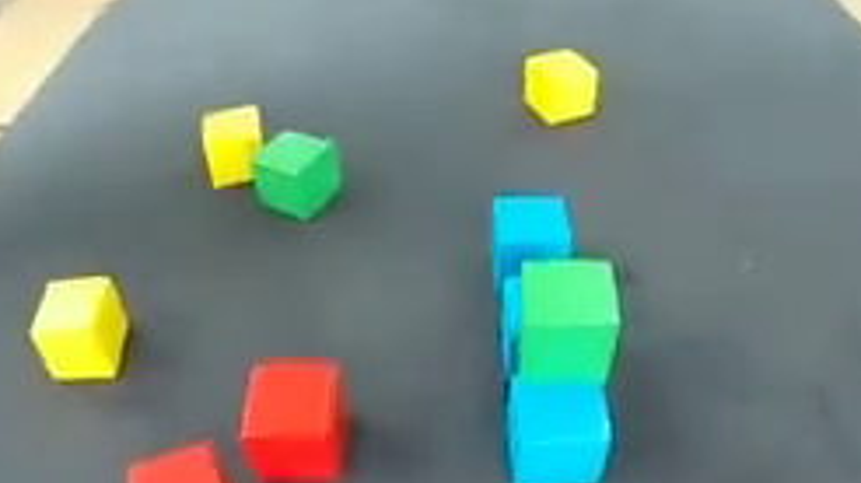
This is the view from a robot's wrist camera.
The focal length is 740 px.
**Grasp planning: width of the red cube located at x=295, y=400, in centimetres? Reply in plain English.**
The real-world width of the red cube located at x=295, y=400 is close to 3.4 cm.

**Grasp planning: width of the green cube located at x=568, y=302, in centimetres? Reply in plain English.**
The real-world width of the green cube located at x=568, y=302 is close to 3.2 cm.

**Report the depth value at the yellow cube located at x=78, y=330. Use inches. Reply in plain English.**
Looking through the camera, the yellow cube located at x=78, y=330 is about 10.6 in away.

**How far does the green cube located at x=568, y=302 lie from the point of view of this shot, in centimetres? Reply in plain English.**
The z-distance from the camera to the green cube located at x=568, y=302 is 23.3 cm.

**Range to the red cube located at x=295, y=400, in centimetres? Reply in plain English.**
From where the picture was taken, the red cube located at x=295, y=400 is about 24.5 cm away.

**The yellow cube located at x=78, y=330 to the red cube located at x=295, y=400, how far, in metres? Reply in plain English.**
The red cube located at x=295, y=400 lies at a distance from the yellow cube located at x=78, y=330 of about 0.101 m.

